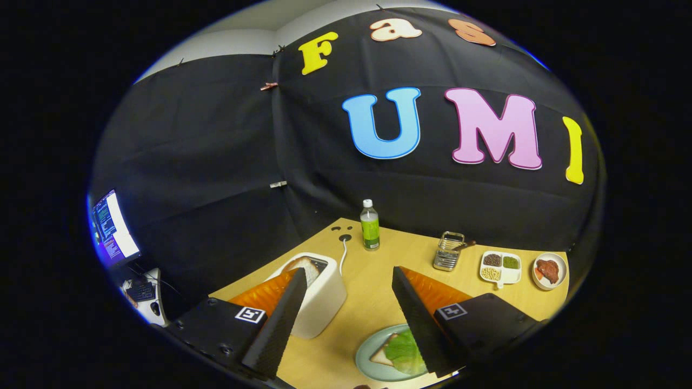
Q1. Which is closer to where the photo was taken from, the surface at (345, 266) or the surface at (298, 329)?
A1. the surface at (298, 329)

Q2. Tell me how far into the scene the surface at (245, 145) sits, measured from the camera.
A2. around 783 mm

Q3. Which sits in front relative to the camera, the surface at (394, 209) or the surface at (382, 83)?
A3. the surface at (382, 83)

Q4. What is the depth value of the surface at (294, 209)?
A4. around 1032 mm

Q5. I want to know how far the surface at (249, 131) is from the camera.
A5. around 787 mm

